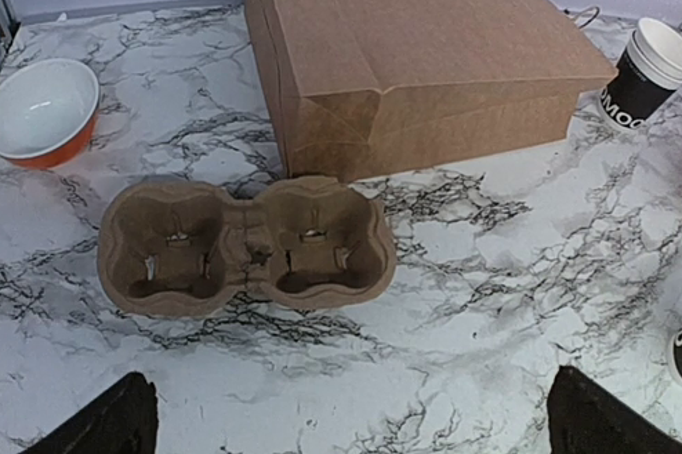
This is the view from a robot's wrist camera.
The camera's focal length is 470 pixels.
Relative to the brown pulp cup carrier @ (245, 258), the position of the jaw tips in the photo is lower.
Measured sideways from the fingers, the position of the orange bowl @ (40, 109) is 0.29 m left.
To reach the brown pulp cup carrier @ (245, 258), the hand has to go left.
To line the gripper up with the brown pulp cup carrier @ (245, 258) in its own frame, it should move 0.07 m left and 0.10 m down.
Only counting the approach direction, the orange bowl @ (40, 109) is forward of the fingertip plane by 0.30 m.
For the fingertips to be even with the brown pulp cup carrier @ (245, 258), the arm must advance 0.19 m.
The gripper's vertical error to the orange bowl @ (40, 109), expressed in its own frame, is 0.03 m down.
